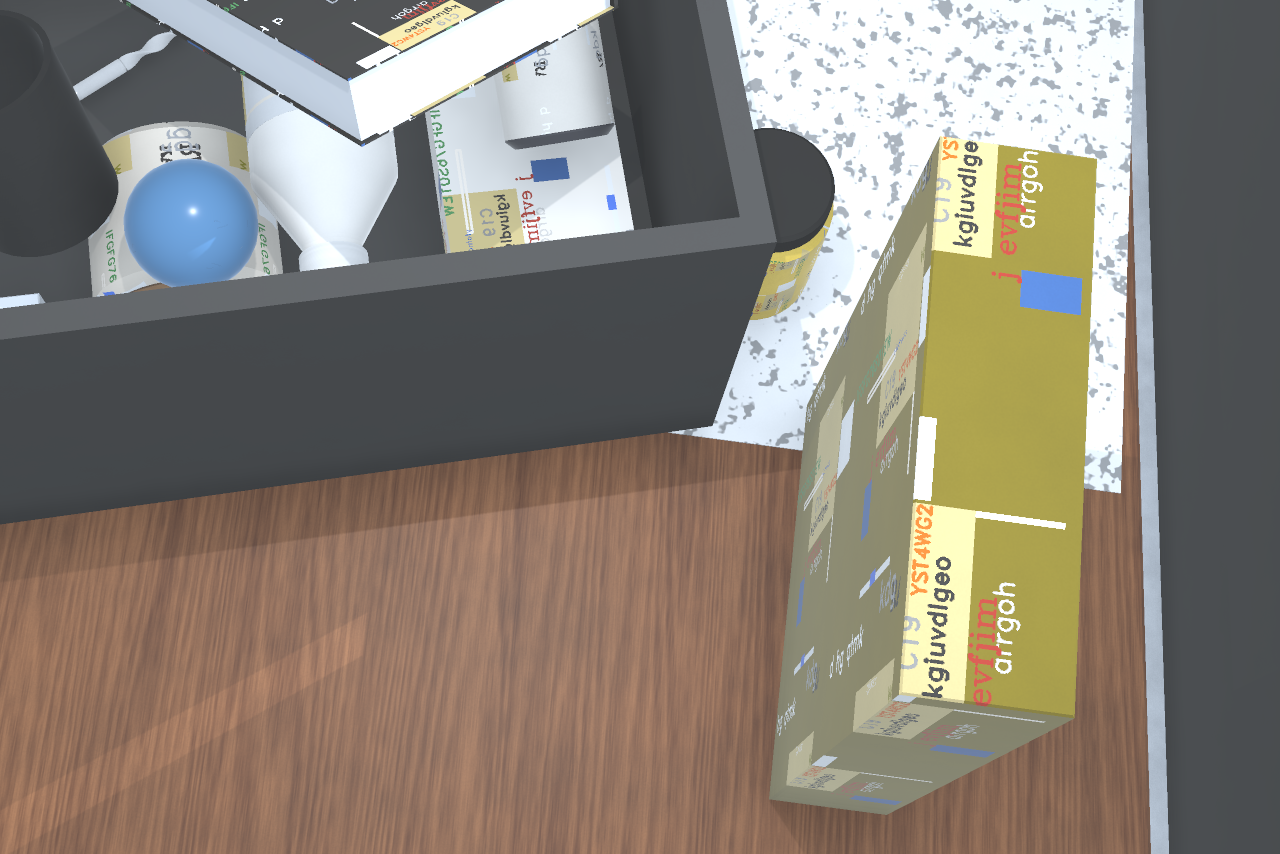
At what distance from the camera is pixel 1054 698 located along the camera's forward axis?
54.2 centimetres

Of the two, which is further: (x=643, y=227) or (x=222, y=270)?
(x=643, y=227)

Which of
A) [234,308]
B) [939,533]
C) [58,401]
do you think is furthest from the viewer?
[58,401]

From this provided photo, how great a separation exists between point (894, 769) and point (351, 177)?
0.337 metres

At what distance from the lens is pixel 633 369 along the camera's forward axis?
0.768 metres

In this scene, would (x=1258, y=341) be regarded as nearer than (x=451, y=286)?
No

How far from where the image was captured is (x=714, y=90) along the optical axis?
26.67 inches

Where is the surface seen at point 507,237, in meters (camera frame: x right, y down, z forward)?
(-0.064, -0.091, 0.834)

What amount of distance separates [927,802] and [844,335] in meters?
0.226

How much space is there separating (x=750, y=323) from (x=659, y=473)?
0.093 metres

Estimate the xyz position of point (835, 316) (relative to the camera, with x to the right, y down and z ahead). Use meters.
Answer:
(0.100, -0.057, 0.890)

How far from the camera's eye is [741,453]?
2.835 feet

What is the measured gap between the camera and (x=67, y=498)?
0.806 meters

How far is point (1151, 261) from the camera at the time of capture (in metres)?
1.596

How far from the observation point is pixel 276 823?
792 millimetres

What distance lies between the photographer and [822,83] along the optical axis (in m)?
0.933

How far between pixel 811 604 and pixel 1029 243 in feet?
0.739
